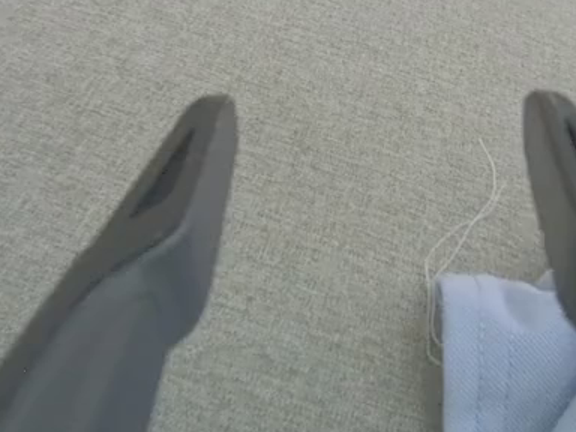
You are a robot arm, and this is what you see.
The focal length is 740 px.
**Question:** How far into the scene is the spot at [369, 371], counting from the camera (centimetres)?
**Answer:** 20.1 centimetres

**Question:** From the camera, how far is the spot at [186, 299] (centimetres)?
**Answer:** 9.0 centimetres

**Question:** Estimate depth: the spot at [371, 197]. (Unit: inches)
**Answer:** 9.1 inches

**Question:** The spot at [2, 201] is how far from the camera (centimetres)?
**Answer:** 21.0 centimetres

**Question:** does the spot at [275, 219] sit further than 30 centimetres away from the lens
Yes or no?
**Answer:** no

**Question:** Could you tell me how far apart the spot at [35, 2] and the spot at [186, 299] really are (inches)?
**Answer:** 8.1 inches

